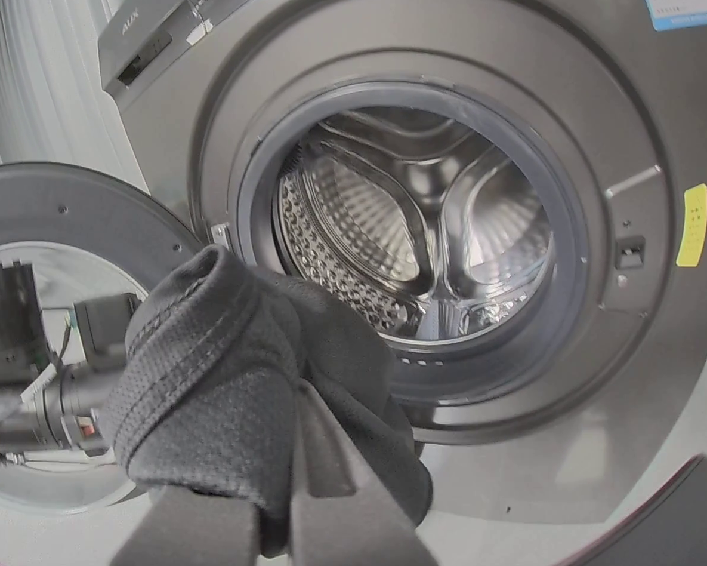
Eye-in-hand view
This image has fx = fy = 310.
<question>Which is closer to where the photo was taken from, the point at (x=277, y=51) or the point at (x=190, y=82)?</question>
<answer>The point at (x=277, y=51)</answer>
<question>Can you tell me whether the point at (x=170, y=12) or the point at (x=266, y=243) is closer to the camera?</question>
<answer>The point at (x=170, y=12)</answer>
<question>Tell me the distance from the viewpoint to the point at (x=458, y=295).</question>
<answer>Roughly 0.605 meters</answer>
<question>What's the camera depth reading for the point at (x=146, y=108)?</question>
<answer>Roughly 0.267 meters</answer>
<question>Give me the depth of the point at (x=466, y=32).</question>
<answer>Roughly 0.154 meters</answer>
